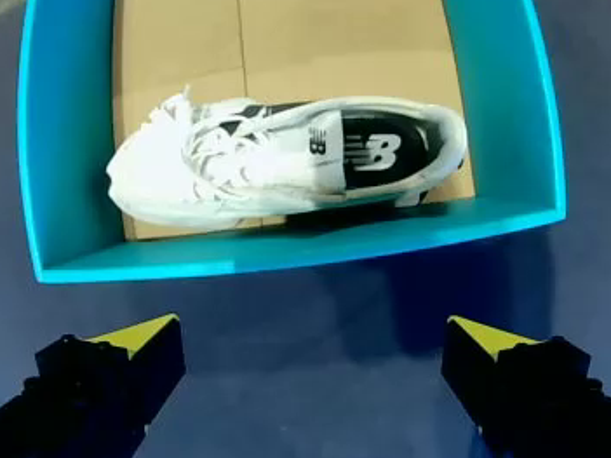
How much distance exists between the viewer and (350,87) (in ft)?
1.062

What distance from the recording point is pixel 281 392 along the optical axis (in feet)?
1.212

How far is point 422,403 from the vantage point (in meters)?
0.370

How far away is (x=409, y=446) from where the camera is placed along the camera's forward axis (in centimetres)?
38.0

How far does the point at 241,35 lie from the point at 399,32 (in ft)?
0.514

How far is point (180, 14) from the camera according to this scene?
0.312m

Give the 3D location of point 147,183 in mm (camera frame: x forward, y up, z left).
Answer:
(264, 33, 123)

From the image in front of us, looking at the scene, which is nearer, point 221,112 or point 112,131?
point 221,112

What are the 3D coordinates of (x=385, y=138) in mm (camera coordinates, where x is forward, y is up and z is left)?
(283, 72, -64)

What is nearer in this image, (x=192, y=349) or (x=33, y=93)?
(x=33, y=93)

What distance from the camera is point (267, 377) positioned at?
36.7 centimetres

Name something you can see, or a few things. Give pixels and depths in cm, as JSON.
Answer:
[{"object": "white sneaker", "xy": [291, 161], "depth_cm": 23.4}]

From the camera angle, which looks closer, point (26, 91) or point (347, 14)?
point (26, 91)

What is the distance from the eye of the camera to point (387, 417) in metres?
0.373

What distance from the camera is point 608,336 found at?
36.2 centimetres

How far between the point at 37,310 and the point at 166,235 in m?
0.227

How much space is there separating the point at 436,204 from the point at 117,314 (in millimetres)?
350

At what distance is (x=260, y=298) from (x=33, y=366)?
355 mm
